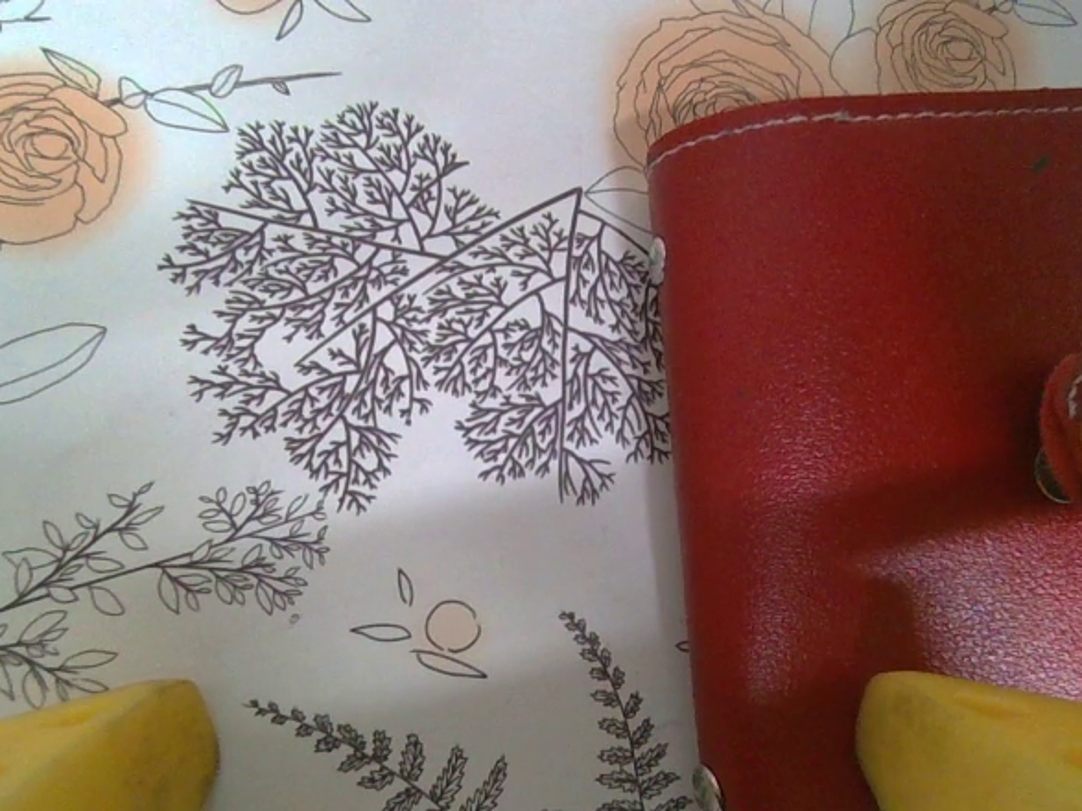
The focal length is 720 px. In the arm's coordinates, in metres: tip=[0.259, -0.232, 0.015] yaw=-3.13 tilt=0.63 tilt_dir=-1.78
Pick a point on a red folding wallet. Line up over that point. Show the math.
Red folding wallet: at (889, 266)
Where the gripper would land: (551, 697)
Gap right in the picture ≈ 0.042 m
Gap up in the picture ≈ 0.057 m
Picture right, in the arm's axes = (cos(yaw), sin(yaw)) = (cos(-3.13), sin(-3.13)) = (-1.000, -0.012)
Picture up, in the arm's axes = (-sin(yaw), cos(yaw)) = (0.012, -1.000)
Move = gap right · picture right + gap up · picture up = 0.042 · (-1.000, -0.012) + 0.057 · (0.012, -1.000) = (-0.041, -0.058) m
Goal = tip + move = (0.259, -0.232) + (-0.041, -0.058) = (0.218, -0.290) m
Length of the move = √((-0.041)² + (-0.058)²) = 0.071 m
Lined up already (within 0.02 m)? 0.071 ≥ 0.02, so no
